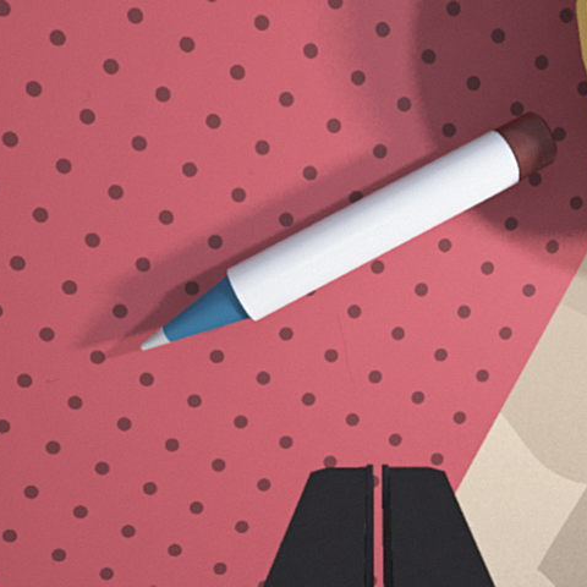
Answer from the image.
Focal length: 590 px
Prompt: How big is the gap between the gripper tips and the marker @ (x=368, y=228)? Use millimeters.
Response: 99mm.

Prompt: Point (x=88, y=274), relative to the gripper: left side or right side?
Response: Left.

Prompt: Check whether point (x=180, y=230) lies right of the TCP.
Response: No.

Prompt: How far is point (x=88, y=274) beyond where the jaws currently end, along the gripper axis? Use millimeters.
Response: 102mm.

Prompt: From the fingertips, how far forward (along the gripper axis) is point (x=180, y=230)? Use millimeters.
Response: 108mm.

